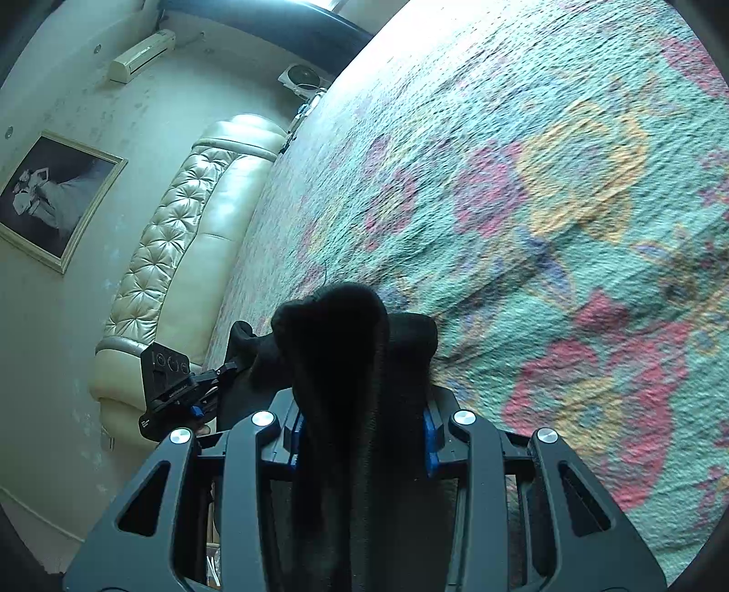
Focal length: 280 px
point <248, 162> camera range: 62 in
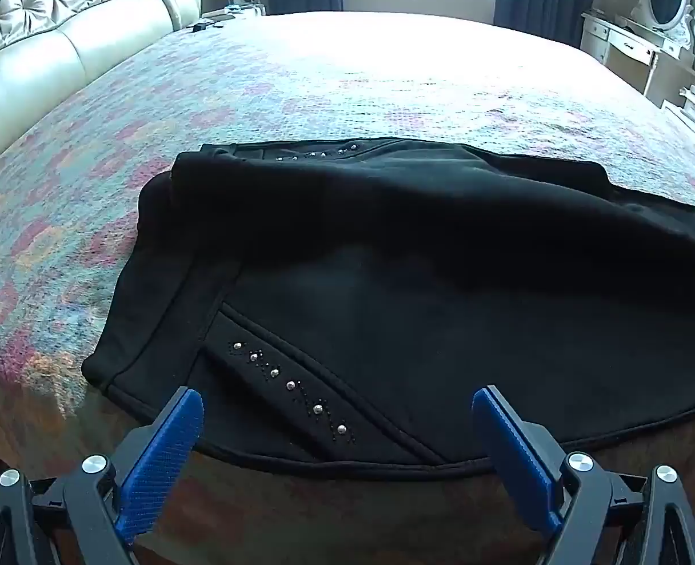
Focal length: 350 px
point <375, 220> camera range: 10 in
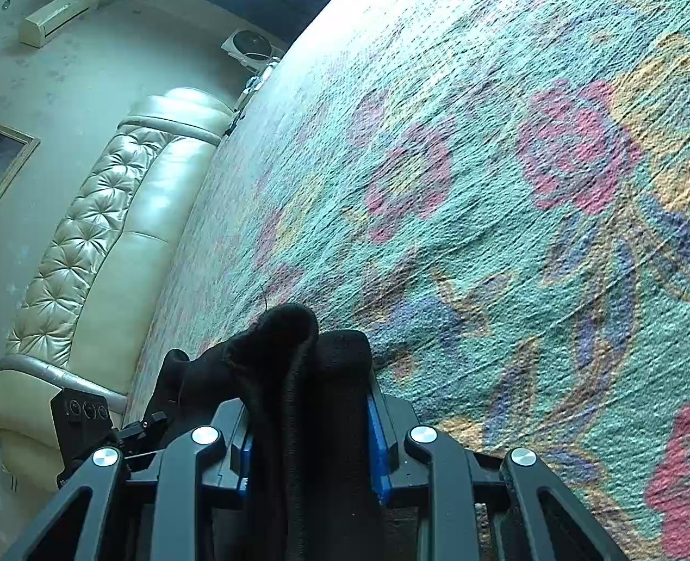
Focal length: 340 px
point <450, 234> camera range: 6 in
